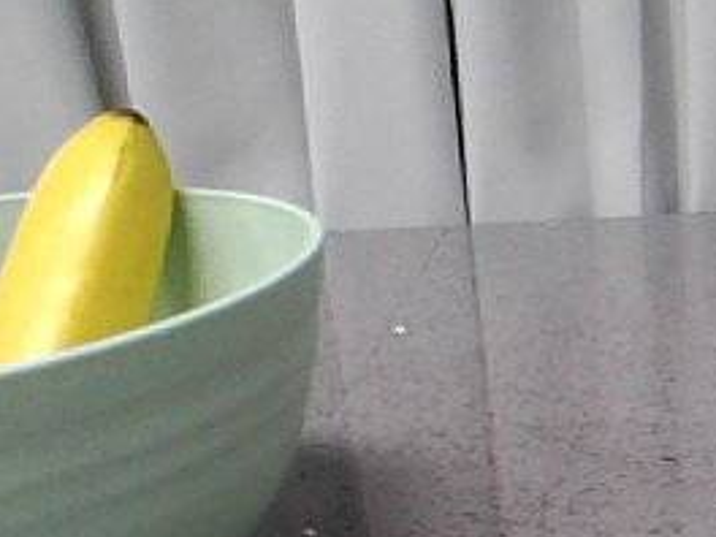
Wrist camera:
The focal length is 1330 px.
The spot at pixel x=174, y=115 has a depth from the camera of 803 millimetres.
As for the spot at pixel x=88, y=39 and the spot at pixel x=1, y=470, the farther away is the spot at pixel x=88, y=39.
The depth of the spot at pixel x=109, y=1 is 799 millimetres.
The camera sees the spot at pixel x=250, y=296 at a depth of 299 millimetres.
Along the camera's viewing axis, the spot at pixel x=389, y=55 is 765 millimetres out.
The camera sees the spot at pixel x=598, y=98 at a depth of 754 millimetres.
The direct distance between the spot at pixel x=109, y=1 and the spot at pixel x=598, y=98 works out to 280 millimetres.
